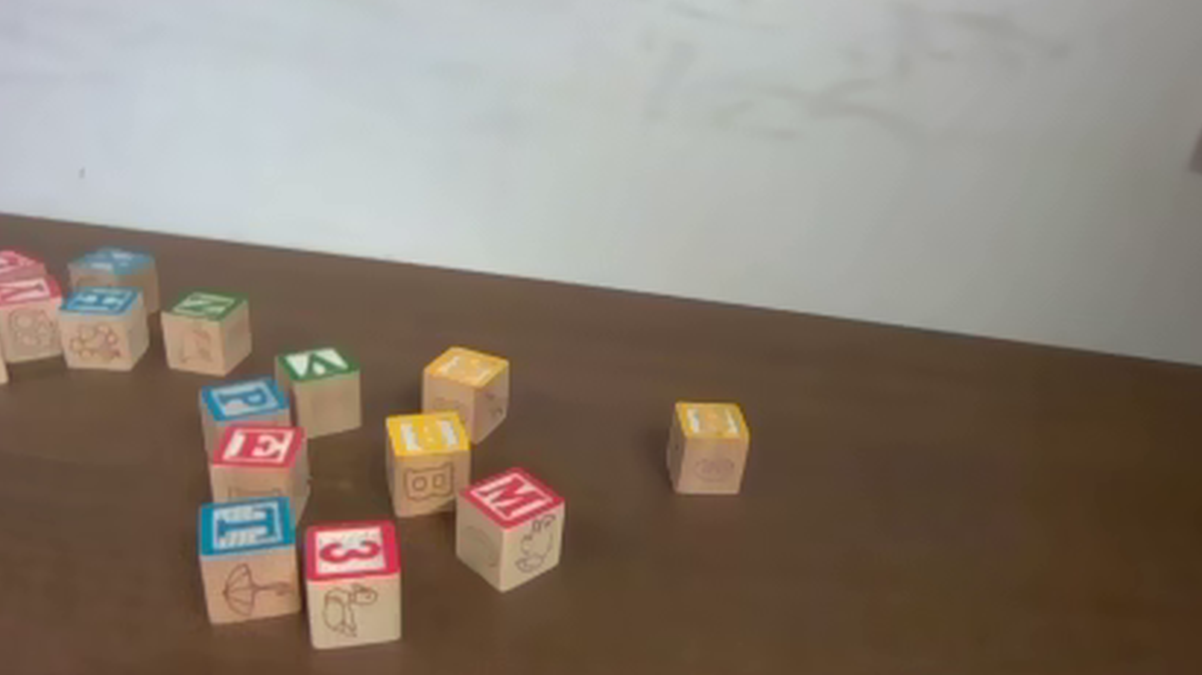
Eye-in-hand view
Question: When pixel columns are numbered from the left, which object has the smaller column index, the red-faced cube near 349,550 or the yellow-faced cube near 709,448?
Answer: the red-faced cube

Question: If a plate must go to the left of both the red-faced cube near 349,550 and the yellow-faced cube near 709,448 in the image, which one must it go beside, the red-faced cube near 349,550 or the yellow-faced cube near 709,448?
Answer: the red-faced cube

